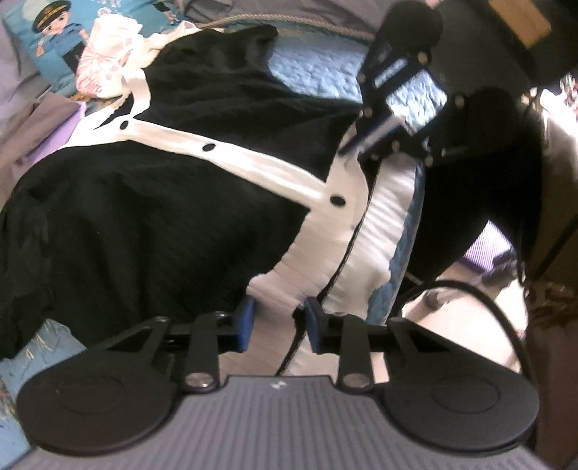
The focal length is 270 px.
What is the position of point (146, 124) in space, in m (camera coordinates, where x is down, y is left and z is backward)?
(-0.121, 0.141, -0.251)

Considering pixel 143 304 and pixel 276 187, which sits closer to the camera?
pixel 143 304

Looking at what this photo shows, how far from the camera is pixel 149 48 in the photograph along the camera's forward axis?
33.2cm

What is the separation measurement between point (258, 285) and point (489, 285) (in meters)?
0.406

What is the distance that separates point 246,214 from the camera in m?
0.200

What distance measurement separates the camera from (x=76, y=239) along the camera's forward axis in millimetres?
190

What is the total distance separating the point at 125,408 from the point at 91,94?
46.0cm

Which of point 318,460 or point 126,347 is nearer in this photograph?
point 318,460

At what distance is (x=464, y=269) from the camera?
1.915 ft

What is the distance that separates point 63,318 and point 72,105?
0.267 m

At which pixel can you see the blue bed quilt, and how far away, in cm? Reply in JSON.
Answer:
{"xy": [318, 72], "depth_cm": 31.5}

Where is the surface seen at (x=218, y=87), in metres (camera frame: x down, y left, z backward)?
(-0.176, 0.069, -0.281)

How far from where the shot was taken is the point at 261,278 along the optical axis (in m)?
0.177

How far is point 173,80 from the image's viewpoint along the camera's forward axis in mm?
298

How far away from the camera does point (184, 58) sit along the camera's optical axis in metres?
0.318

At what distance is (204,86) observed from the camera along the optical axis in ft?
0.938

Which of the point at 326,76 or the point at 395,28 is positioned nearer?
the point at 395,28

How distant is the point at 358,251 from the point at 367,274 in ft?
0.059
